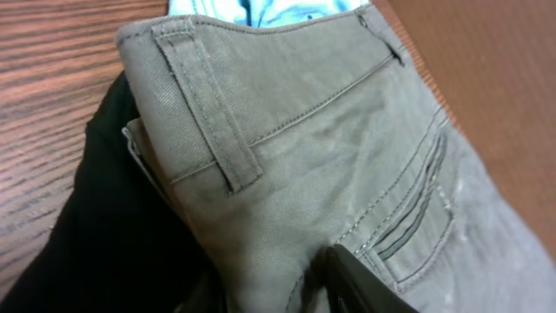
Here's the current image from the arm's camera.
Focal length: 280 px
- how far sideways is the grey shorts @ (330, 175) from the tool tip
- Right 0.023m
- Seen from my wrist camera, is the grey shorts @ (330, 175) above or below my line, and how far?
- Up 0.015m
- Find the depth of the grey shorts @ (330, 175).
- ~0.116m
